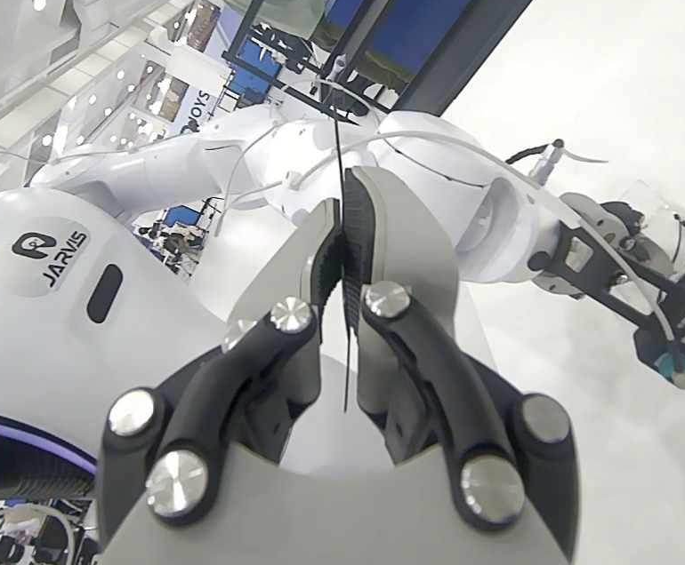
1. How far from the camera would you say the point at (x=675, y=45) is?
15.7 inches
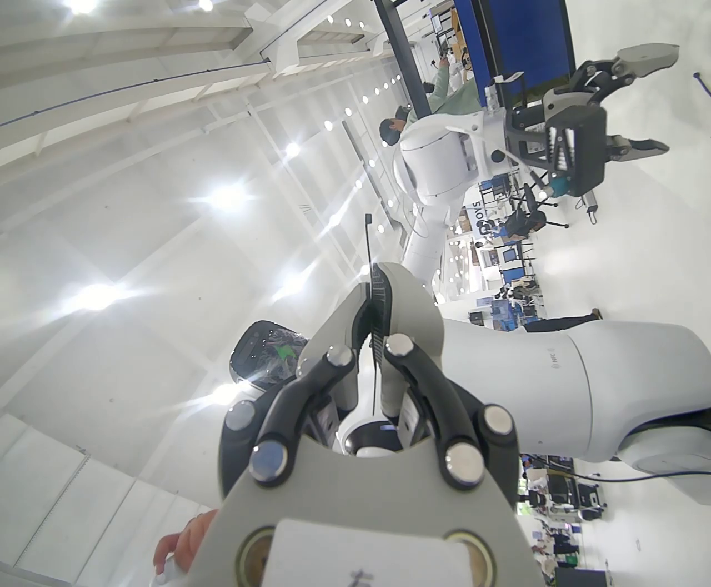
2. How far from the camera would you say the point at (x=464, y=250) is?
215.9 inches
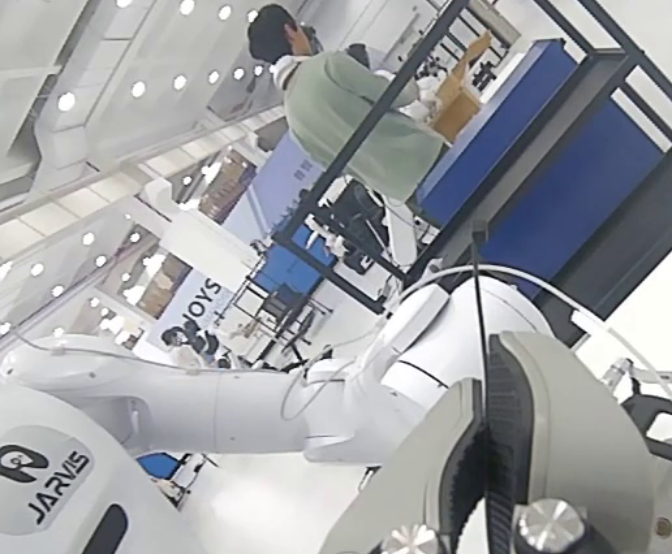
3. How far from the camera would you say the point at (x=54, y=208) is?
238.9 inches
